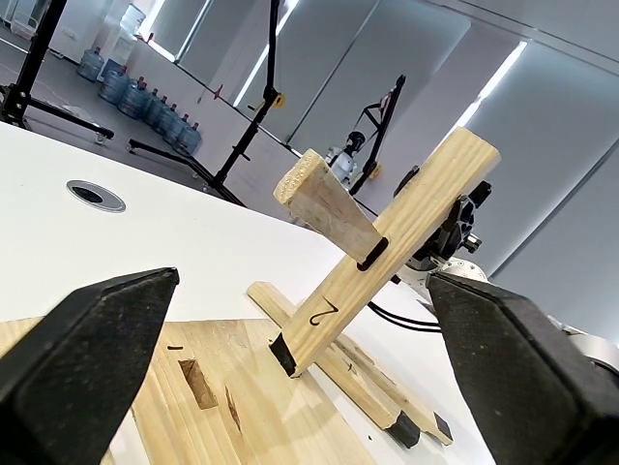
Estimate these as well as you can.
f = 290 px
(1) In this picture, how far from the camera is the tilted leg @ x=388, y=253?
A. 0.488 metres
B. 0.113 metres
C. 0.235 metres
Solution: C. 0.235 metres
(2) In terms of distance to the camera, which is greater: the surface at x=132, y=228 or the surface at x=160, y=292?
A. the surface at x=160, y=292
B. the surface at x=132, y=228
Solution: B. the surface at x=132, y=228
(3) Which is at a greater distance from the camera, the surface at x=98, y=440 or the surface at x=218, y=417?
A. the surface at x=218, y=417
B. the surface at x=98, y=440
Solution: A. the surface at x=218, y=417
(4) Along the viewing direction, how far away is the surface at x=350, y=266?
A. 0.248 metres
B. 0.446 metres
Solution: A. 0.248 metres
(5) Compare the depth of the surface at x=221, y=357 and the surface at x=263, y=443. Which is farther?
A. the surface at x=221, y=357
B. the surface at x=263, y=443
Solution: A. the surface at x=221, y=357
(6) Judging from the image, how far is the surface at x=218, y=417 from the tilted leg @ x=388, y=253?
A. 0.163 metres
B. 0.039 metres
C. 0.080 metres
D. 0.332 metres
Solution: A. 0.163 metres
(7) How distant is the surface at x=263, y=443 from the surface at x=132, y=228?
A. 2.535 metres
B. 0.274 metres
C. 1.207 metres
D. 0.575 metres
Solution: B. 0.274 metres
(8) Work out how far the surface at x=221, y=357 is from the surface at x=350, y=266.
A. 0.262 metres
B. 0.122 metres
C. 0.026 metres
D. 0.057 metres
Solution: B. 0.122 metres
